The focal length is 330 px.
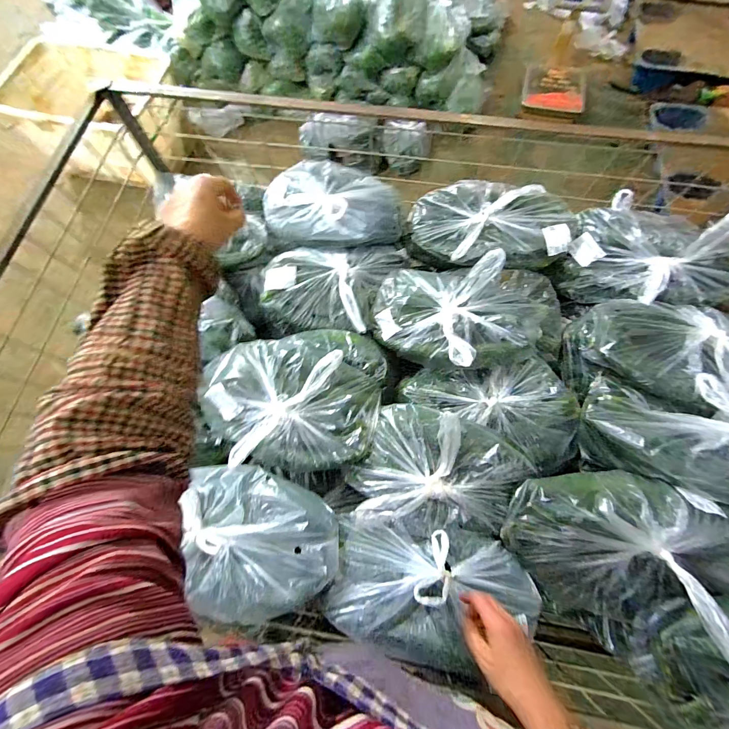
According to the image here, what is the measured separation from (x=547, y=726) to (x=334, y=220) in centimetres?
84.4

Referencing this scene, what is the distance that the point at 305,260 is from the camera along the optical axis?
0.768 meters

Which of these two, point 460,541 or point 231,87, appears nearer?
point 460,541

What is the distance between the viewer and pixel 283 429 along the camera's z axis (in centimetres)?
59.0

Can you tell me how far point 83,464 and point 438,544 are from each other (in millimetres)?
478

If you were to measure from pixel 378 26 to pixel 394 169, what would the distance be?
1.827 ft

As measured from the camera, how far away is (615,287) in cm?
73.3

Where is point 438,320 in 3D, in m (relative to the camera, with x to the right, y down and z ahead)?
(0.154, -0.092, 0.679)

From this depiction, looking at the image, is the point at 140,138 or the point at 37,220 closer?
the point at 37,220

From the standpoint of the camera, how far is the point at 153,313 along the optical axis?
0.885 ft

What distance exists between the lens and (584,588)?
1.669ft

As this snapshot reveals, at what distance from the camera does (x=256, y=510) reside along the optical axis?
20.94 inches

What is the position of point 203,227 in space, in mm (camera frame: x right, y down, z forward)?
(-148, -125, 300)

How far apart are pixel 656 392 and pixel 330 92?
2047 millimetres

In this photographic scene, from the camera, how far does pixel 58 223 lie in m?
0.719

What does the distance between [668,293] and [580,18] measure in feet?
7.138

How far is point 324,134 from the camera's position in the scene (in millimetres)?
1727

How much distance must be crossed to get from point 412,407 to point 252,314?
23.22 inches

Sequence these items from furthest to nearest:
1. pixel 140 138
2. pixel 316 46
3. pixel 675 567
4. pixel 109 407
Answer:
pixel 316 46 → pixel 140 138 → pixel 675 567 → pixel 109 407

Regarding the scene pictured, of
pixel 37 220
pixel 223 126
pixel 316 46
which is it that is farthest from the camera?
pixel 223 126

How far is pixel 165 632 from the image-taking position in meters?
0.177

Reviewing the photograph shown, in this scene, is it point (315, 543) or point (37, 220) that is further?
point (37, 220)

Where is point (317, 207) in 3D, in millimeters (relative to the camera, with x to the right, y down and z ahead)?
(-108, -360, 752)
